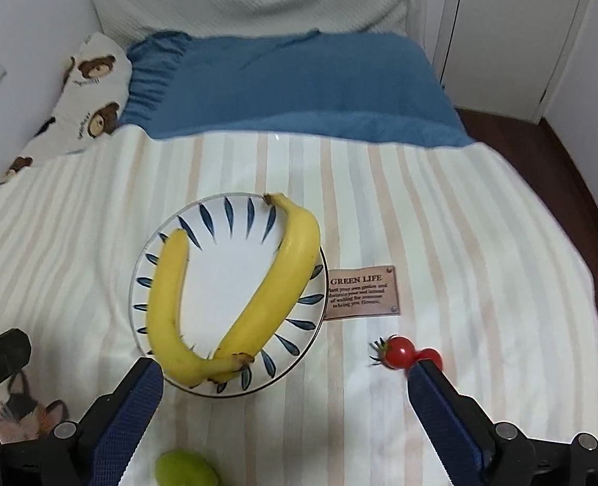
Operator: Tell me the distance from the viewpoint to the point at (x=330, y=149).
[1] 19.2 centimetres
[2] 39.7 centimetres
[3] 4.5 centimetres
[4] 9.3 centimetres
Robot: 2
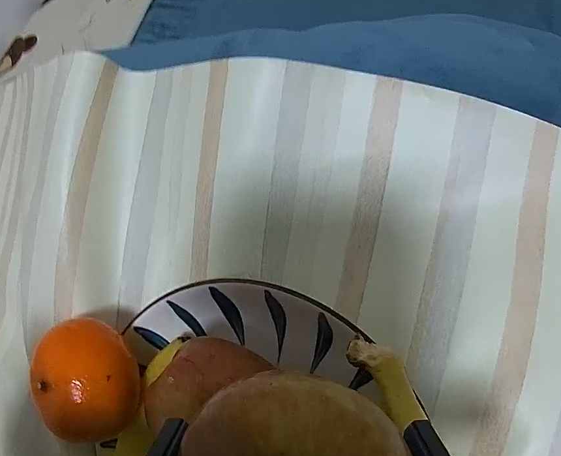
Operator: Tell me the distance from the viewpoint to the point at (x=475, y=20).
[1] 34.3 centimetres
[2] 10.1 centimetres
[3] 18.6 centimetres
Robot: 3
